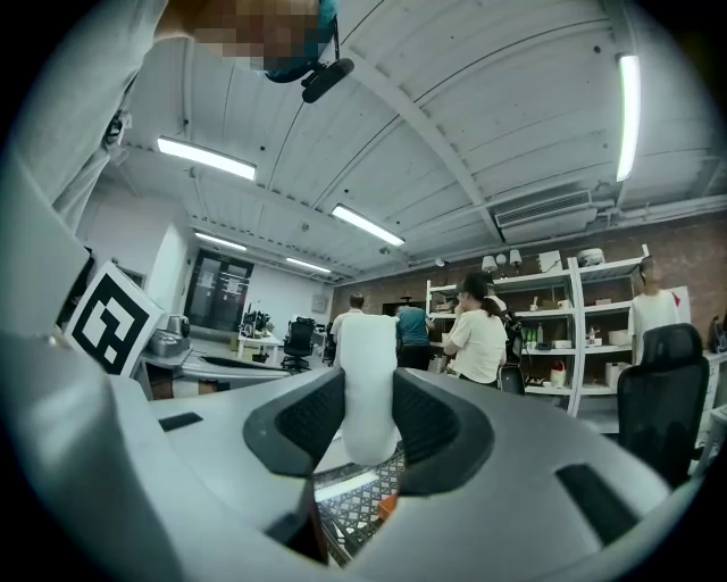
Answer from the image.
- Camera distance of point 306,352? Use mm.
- The depth is 3194 millimeters.
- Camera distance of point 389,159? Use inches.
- Point 389,159 sits about 62.3 inches away.
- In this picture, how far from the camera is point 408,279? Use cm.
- Estimated at 384.4 centimeters.
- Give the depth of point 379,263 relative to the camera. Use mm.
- 4444 millimeters, roughly.
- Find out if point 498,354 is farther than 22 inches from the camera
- Yes
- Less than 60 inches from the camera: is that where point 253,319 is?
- No
